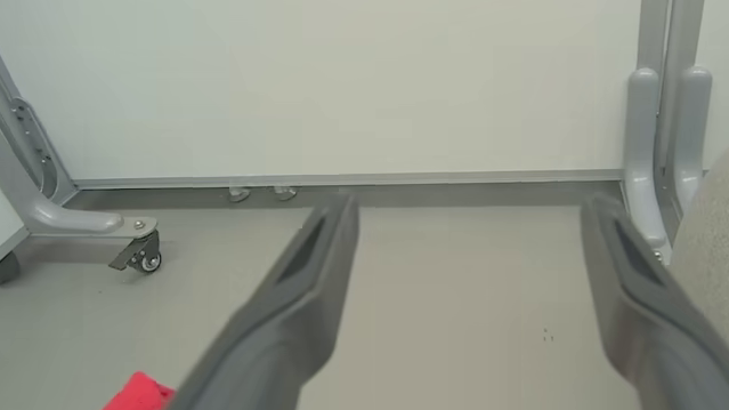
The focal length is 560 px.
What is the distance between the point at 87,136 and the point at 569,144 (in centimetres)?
77.6

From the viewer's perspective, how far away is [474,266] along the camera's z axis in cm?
78.0

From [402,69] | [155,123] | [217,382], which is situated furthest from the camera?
[155,123]

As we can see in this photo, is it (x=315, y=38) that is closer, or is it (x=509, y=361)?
(x=509, y=361)

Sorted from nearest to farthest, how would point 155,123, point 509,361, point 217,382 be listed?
point 217,382, point 509,361, point 155,123

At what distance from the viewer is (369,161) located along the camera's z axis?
0.87 meters

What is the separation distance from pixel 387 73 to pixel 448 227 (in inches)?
10.12

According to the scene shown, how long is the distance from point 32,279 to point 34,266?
0.107ft

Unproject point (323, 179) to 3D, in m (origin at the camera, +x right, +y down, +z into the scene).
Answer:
(-0.063, -0.041, 0.915)

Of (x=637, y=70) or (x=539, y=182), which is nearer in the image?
(x=637, y=70)

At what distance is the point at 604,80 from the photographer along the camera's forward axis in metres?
0.70

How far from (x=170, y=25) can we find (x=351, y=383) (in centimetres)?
55.0

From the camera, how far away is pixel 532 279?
0.74m

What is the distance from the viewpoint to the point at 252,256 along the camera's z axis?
35.56 inches

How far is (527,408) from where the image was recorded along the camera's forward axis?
592 mm

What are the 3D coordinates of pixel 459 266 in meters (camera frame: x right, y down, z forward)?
(0.135, 0.087, 0.786)

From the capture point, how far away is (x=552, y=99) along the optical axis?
739 mm

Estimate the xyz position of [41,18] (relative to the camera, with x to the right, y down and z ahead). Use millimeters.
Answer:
(-469, -274, 858)

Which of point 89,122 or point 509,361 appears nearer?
point 509,361

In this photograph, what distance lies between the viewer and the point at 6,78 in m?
0.93

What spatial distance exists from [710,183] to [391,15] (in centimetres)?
46.9

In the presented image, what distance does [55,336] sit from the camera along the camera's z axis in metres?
0.85

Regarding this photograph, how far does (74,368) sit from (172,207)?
0.35 metres
